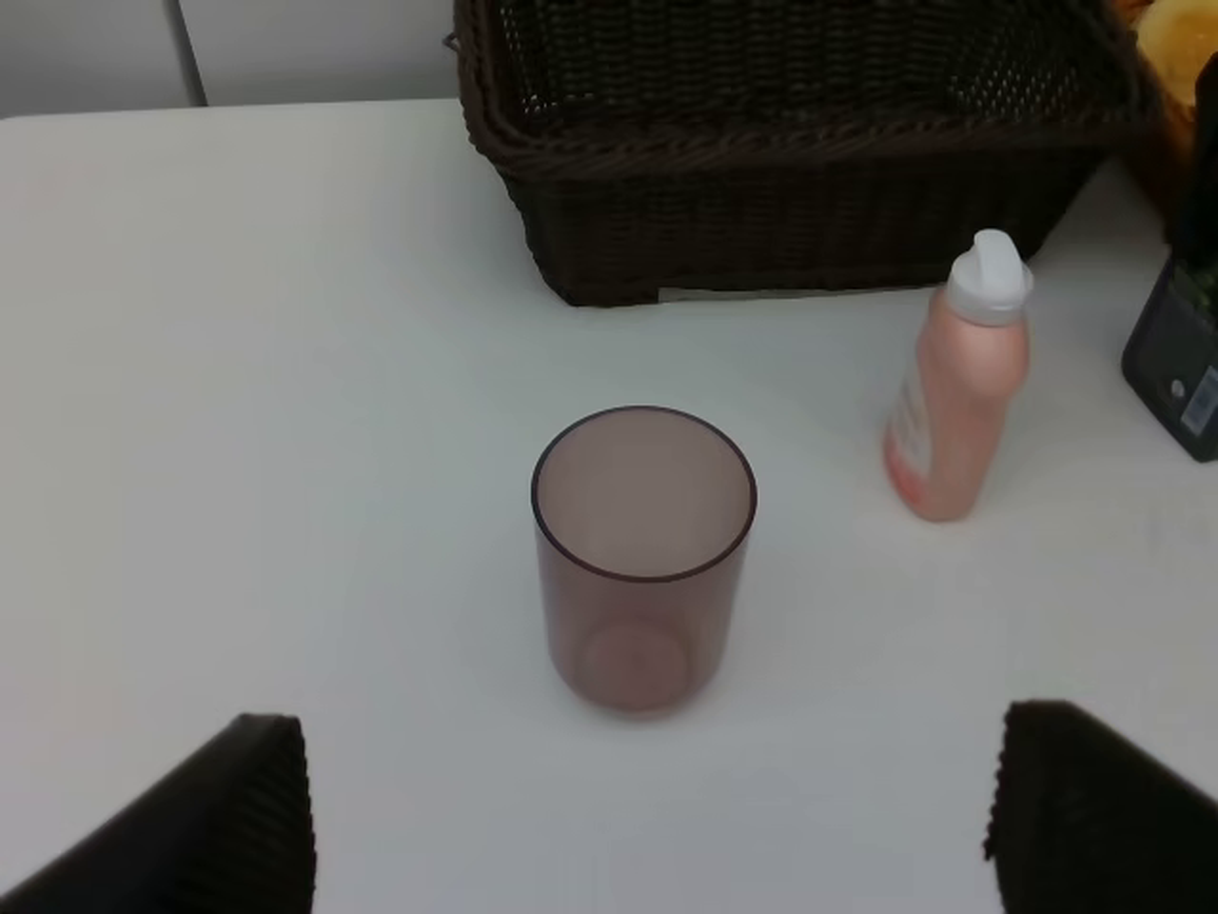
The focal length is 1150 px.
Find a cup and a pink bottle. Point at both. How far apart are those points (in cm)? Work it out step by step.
Cup: pixel (642, 553), depth ≈ 41.3 cm
Pink bottle: pixel (956, 391), depth ≈ 42.5 cm
Gap in the image plane ≈ 12.9 cm
Depth gap = 42.5 − 41.3 = 1.2 cm
Straight-line distance = √(gap in the image plane² + depth gap²) = √(12.9² + 1.2²) = 13.0 cm
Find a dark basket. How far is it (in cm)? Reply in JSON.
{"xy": [800, 181], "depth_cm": 49.1}
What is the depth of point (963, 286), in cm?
40.6
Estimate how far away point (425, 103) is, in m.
0.66
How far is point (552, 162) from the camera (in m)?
0.46
